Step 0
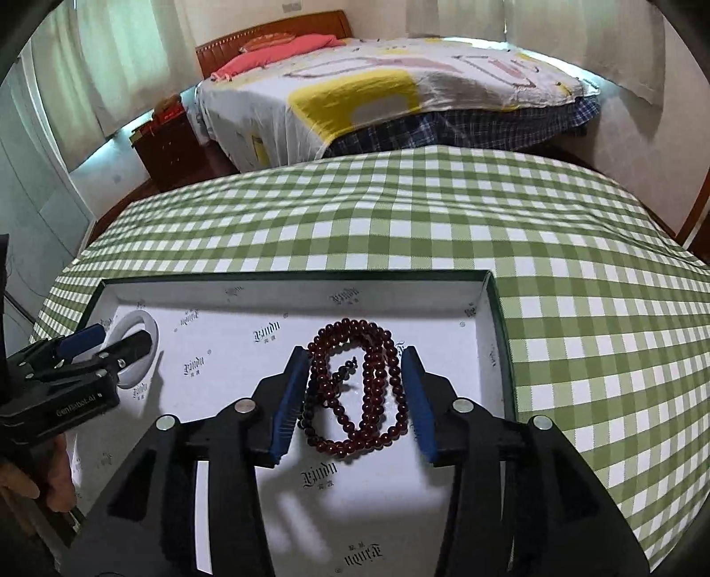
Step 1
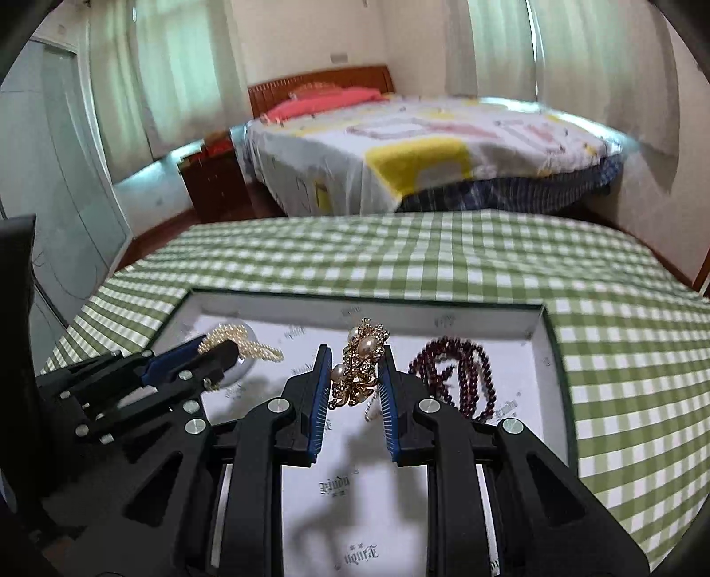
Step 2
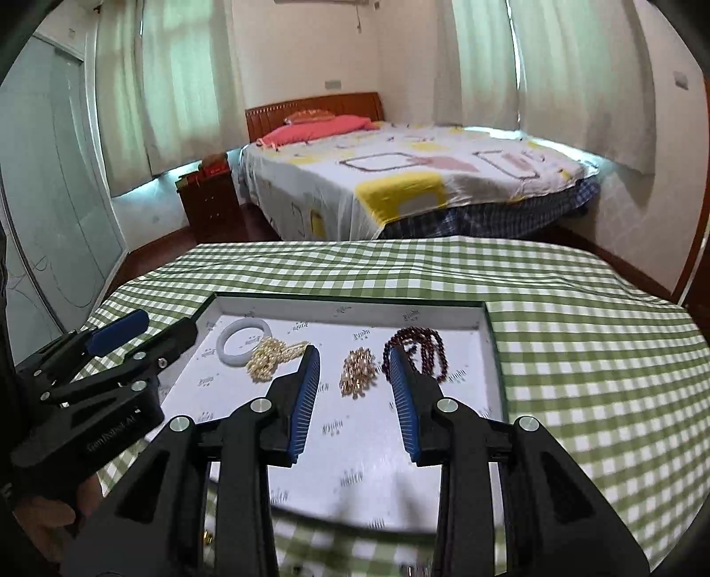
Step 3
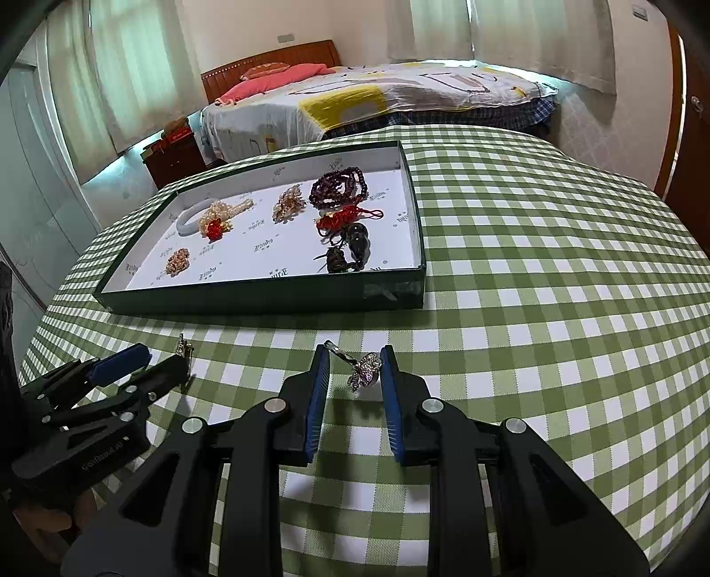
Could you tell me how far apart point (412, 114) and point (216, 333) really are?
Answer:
27.6 in
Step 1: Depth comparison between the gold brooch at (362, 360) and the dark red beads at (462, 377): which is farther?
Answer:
The dark red beads
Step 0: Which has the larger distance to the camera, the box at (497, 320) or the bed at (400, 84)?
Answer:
The bed
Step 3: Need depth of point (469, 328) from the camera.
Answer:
5.9 in
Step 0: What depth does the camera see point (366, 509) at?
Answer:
3.8 in
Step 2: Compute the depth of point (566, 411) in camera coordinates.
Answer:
6.8 in
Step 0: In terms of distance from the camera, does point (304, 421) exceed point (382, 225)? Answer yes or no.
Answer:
No
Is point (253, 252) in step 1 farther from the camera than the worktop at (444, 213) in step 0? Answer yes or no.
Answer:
Yes
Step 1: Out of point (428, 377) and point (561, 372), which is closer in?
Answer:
Point (561, 372)
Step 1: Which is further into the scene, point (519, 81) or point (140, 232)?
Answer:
Point (140, 232)
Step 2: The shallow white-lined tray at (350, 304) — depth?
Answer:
11.5 in
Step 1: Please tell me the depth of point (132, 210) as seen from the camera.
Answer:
70.6 in
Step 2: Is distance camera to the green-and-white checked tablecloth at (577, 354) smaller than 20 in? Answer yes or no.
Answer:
Yes
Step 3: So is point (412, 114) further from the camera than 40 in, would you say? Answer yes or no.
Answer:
No
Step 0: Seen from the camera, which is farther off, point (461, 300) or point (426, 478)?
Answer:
Point (461, 300)
